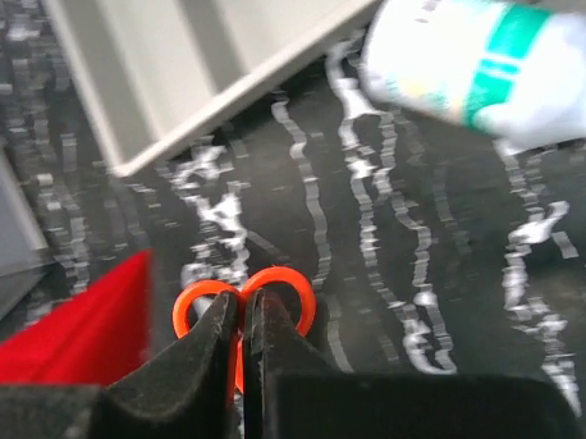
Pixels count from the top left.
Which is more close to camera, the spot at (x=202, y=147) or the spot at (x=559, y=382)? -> the spot at (x=559, y=382)
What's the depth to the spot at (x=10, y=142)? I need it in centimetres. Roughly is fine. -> 41 cm
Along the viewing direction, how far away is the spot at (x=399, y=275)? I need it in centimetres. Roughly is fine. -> 24 cm
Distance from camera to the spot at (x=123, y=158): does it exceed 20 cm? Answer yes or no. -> yes
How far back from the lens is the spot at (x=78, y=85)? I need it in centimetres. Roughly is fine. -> 35 cm
